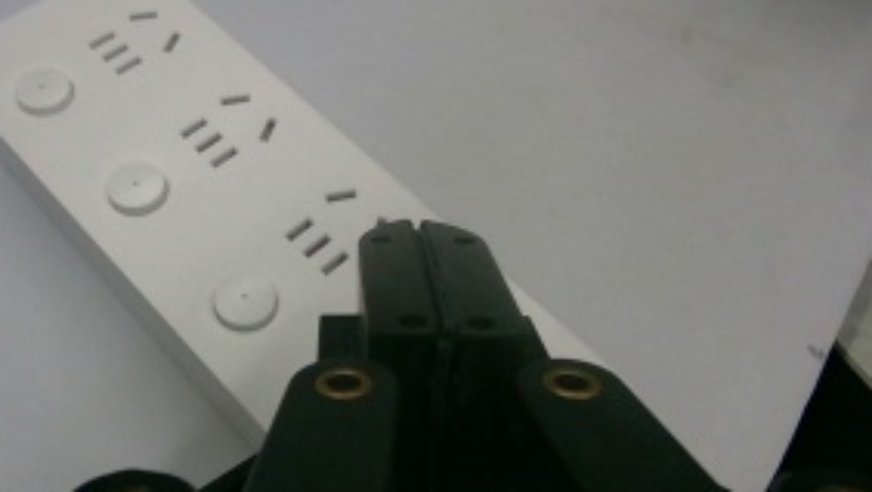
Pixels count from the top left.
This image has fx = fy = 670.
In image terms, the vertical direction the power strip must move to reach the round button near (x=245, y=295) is down.
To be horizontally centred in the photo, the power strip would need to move right.
